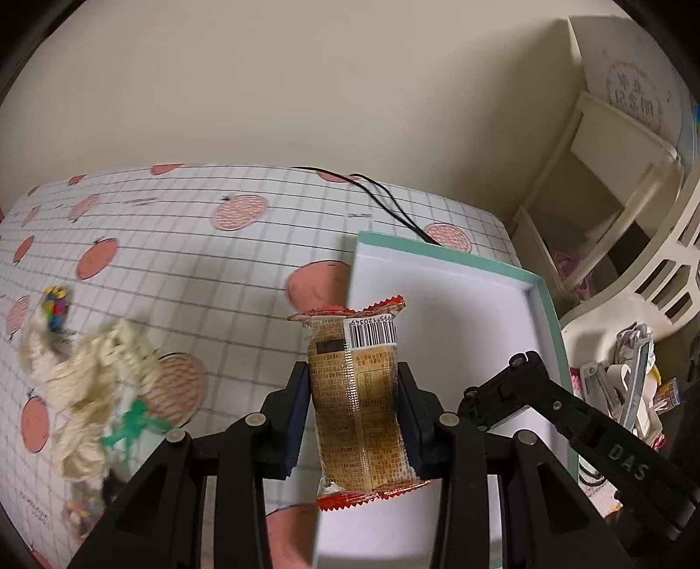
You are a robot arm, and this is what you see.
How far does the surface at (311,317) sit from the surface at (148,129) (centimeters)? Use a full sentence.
From the surface at (148,129) to the surface at (311,317) it is 54.1 centimeters.
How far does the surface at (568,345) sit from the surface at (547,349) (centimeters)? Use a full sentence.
From the surface at (547,349) to the surface at (568,345) it is 5.7 centimeters.
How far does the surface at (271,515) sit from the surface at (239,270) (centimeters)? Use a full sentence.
From the surface at (239,270) to the surface at (271,515) it is 21.3 centimeters.
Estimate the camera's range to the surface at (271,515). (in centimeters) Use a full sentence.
From the lens, the surface at (271,515) is about 13.5 centimeters away.
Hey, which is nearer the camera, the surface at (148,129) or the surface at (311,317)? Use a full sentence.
The nearer to the camera, of the surface at (148,129) and the surface at (311,317), is the surface at (311,317).
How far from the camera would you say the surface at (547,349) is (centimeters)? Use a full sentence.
From where the picture was taken, the surface at (547,349) is about 23.4 centimeters away.
